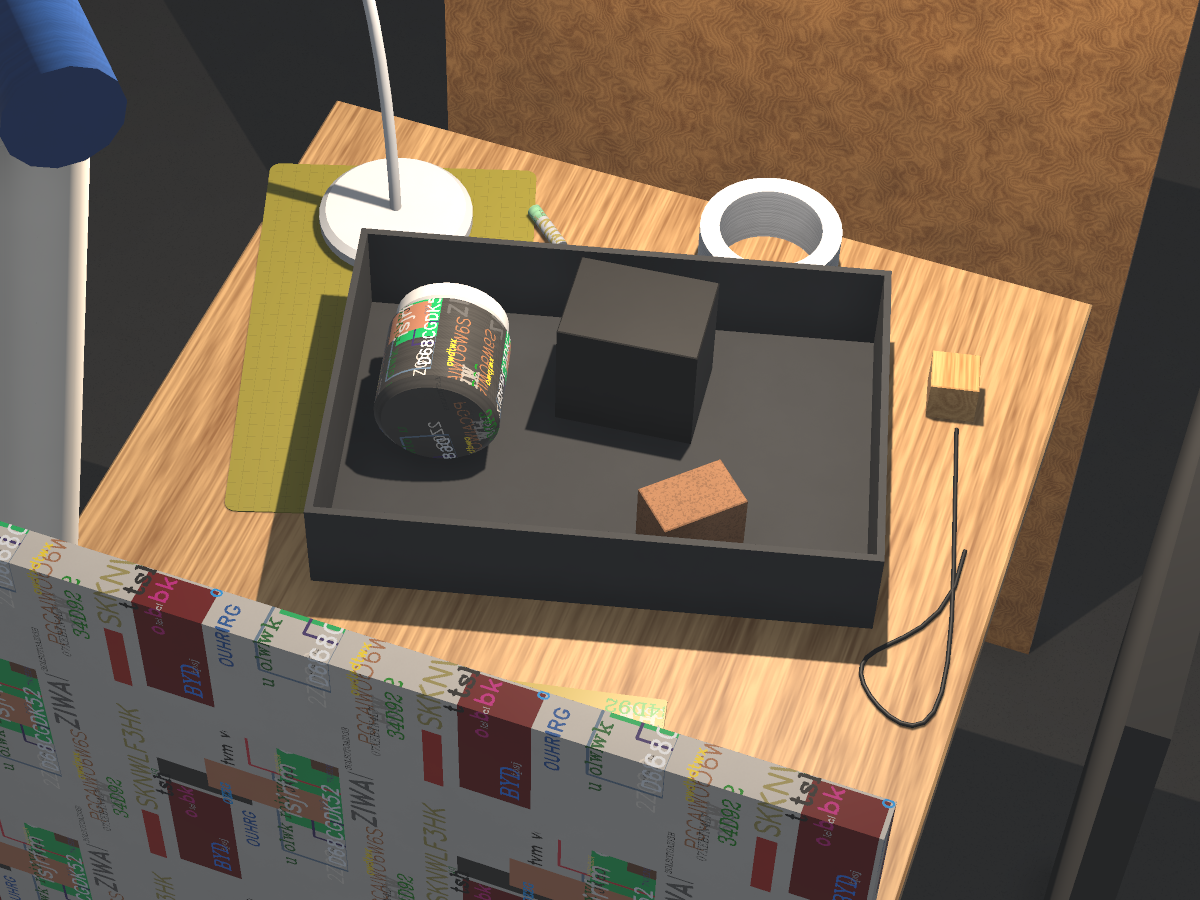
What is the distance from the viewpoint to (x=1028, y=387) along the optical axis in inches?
75.11

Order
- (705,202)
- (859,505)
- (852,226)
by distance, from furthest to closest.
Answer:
(852,226) > (705,202) > (859,505)

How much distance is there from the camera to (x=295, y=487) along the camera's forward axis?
1831 mm

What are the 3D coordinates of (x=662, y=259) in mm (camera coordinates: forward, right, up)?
(1878, 45, 136)

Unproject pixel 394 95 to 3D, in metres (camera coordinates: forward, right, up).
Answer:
(3.221, -0.251, 0.433)

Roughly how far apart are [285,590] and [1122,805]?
2.491 feet

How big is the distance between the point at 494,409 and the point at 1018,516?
37.2 centimetres

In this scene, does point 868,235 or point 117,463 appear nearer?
point 117,463

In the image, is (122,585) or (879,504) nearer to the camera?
(122,585)

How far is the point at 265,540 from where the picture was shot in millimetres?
1803

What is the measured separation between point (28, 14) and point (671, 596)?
66.0 cm

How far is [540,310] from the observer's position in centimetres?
193.1

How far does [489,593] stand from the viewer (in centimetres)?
177.4

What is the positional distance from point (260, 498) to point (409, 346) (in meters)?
0.149

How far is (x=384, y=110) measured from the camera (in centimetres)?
189.9

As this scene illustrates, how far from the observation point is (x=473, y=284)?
191.6cm

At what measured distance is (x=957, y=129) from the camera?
221.7 cm

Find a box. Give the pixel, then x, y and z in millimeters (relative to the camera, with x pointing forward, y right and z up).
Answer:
(694, 506), at (1763, 63, -38)
